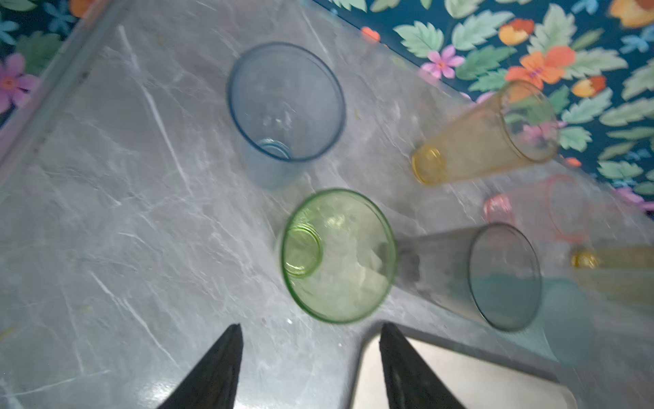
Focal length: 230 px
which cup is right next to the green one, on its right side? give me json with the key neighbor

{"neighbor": "the gray see-through cup"}

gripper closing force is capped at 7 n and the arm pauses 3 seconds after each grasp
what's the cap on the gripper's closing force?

the closing force is capped at 7 n.

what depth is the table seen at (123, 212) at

0.24m.

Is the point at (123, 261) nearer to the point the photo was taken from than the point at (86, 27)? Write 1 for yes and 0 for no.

1

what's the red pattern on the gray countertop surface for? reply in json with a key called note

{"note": "the gray surface has no red pattern, it has a marble-like look with pale veins"}

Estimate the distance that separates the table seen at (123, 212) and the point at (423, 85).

0.46m.

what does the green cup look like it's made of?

it looks like clear, green-tinted plastic or glass.

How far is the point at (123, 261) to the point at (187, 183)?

0.10m.

